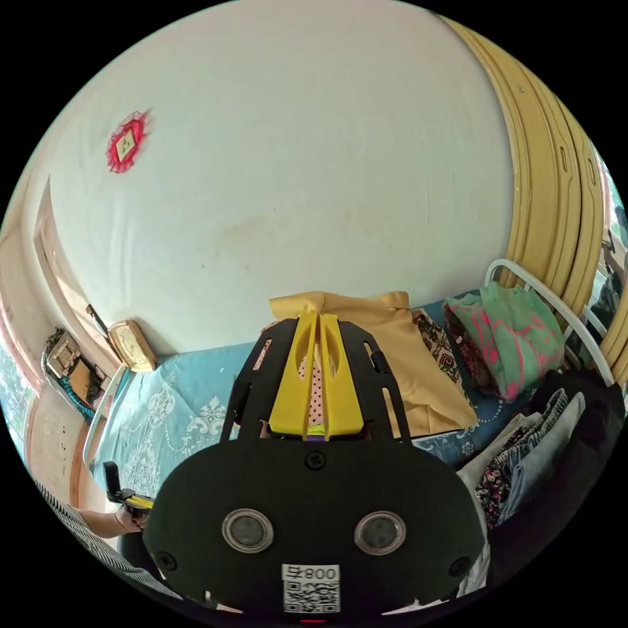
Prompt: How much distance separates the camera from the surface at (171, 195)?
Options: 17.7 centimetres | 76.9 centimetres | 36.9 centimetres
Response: 36.9 centimetres

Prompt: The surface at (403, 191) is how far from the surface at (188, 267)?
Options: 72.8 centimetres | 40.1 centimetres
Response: 72.8 centimetres

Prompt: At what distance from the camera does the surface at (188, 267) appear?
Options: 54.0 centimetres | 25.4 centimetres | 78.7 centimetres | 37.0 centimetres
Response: 54.0 centimetres

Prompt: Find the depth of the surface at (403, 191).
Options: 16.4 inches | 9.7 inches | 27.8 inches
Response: 16.4 inches

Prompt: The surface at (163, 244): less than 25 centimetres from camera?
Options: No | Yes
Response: No

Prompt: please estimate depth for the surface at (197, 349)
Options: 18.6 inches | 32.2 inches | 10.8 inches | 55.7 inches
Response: 32.2 inches

